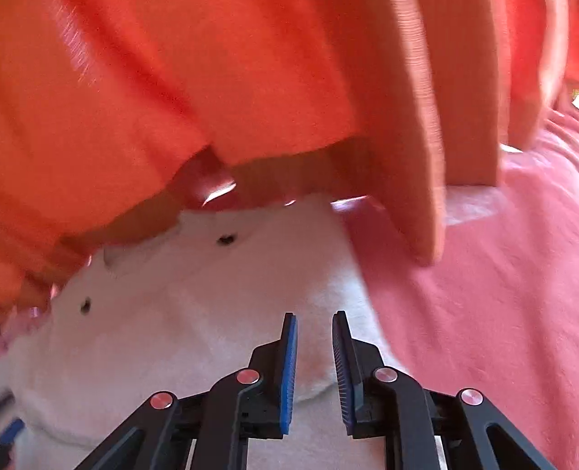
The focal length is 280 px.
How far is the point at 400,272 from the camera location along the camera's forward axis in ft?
0.722

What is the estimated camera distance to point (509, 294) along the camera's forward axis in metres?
0.166

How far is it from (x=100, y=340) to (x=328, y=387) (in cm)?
26.2

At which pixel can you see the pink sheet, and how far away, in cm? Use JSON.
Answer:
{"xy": [538, 311], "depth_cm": 14.4}

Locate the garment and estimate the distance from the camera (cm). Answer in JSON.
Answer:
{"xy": [202, 311], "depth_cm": 24.6}

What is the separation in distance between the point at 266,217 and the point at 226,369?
0.171 m

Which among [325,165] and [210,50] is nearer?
[210,50]

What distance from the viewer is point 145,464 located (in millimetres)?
43

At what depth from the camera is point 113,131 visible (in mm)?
216

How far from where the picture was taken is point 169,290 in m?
0.278

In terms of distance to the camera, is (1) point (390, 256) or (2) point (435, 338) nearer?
(2) point (435, 338)

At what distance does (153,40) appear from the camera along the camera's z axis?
16.9 cm

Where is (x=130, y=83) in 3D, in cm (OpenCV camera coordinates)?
(-14.8, -14.1, 20.0)

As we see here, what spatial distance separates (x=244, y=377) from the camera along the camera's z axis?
0.079 m

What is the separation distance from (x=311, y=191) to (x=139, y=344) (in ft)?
0.771

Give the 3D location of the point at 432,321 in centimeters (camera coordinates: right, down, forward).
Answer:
(10.4, 6.2, 17.8)

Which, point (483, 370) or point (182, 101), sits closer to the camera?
point (483, 370)

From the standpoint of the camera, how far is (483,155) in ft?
0.724

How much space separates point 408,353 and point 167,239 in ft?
0.997
